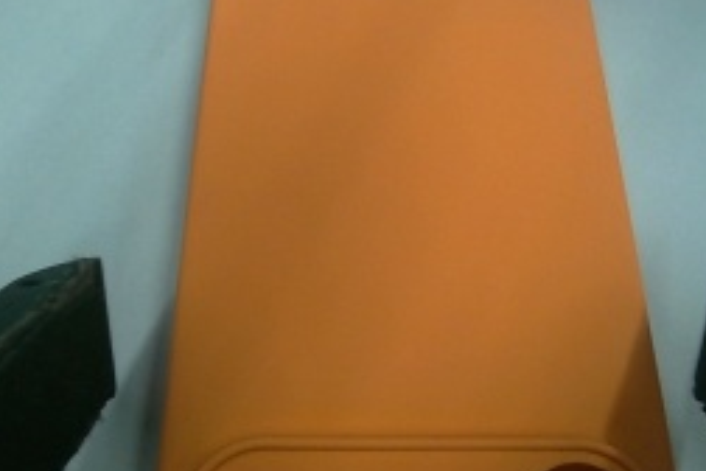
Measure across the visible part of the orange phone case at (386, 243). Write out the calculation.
Physical size ≈ 7.3 cm
Opposite edges: (186, 243), (631, 243)
Size in the image = 631 - 186 = 445 px
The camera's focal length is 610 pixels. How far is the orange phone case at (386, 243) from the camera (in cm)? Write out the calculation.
Distance from the camera = focal length · physical size / size in the image = 610 · 7.3 / 445 = 10.0 cm
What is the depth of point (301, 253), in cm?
9.8
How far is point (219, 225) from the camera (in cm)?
10.0
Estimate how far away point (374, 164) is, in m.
0.105
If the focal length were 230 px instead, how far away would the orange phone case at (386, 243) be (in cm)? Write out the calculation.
Distance from the camera = focal length · physical size / size in the image = 230 · 7.3 / 445 = 3.8 cm
